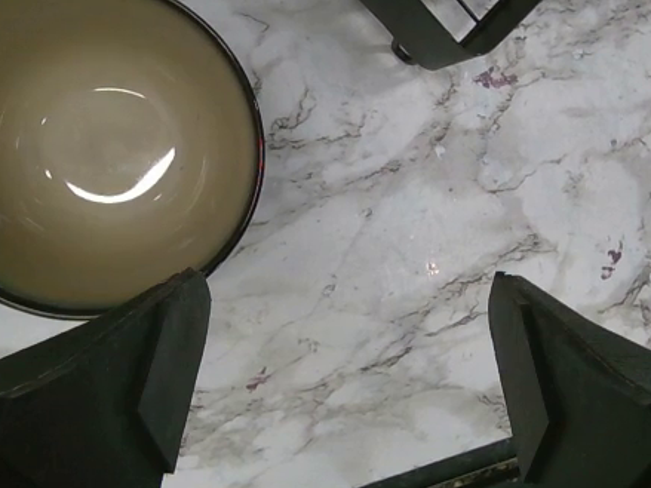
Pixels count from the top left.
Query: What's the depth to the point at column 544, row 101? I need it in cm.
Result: I'd estimate 31.6 cm.
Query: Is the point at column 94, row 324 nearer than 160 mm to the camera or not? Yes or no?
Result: yes
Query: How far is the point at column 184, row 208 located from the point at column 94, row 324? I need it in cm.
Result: My estimate is 15.3 cm.
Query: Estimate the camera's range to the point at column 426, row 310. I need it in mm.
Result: I'd say 320 mm.
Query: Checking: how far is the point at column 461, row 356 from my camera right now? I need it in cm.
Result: That's 32.9 cm.
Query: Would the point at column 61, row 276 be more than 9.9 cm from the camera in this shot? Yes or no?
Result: yes
